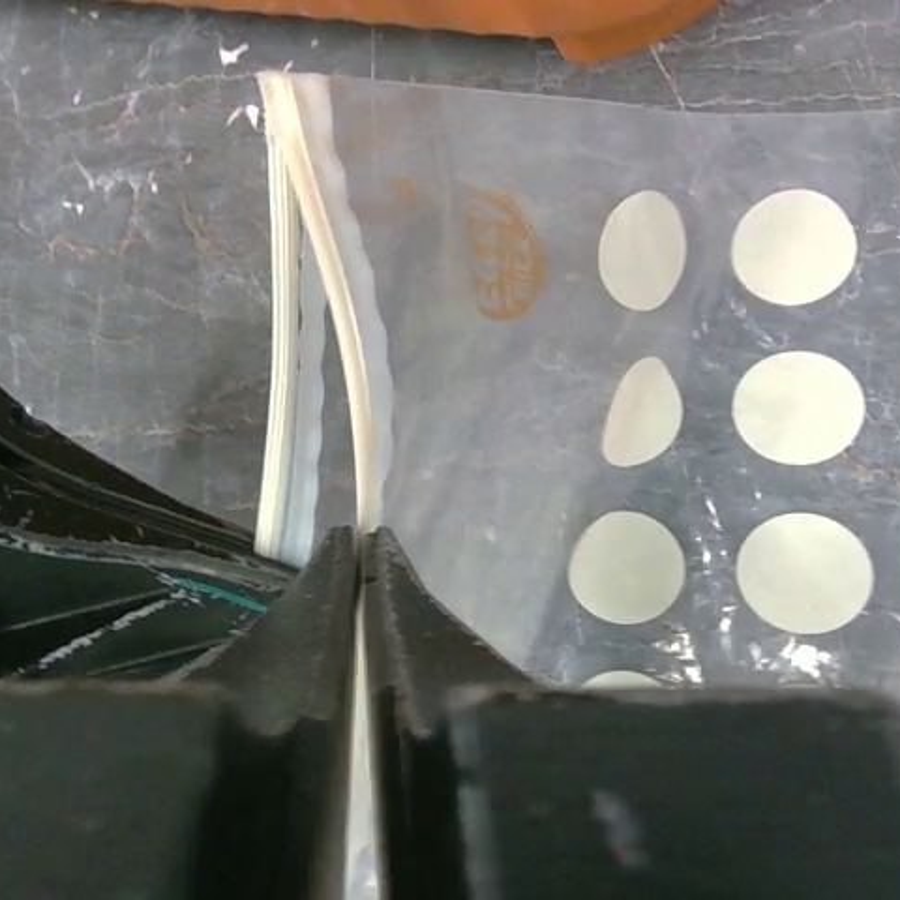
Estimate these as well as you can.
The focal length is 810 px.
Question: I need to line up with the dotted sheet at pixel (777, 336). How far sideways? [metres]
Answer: right by 0.107

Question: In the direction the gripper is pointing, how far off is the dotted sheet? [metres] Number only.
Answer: 0.073

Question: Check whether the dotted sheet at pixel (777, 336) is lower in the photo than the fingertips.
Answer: no

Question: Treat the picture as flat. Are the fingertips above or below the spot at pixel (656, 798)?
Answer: above

